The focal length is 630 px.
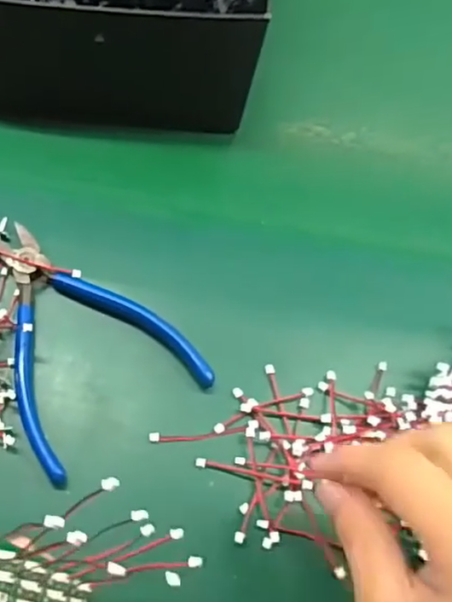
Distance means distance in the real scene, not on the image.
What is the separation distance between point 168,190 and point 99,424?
0.16 meters

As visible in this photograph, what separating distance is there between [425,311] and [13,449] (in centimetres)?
25.4

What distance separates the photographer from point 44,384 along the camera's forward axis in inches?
12.99

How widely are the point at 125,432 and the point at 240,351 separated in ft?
0.28

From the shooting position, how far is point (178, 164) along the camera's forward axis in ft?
1.38

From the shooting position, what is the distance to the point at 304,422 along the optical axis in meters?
0.35

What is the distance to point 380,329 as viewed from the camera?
40.1 cm

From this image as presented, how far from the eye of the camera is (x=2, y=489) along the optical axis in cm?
30.3

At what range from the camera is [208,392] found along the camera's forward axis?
344 mm

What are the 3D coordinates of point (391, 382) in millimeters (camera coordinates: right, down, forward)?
(88, 48, 366)

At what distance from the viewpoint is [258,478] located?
0.33 metres

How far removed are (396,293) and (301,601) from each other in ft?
0.64

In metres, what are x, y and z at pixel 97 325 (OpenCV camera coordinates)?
(-0.074, 0.015, 0.354)

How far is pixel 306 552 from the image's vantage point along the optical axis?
1.026 ft

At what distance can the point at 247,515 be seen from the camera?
31.7 centimetres

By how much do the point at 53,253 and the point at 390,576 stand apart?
0.823 ft

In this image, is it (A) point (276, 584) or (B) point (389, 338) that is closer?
(A) point (276, 584)

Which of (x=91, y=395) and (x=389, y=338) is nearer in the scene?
(x=91, y=395)

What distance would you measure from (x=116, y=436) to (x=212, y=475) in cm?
5.4

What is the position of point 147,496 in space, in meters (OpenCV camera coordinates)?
(-0.041, 0.101, 0.312)
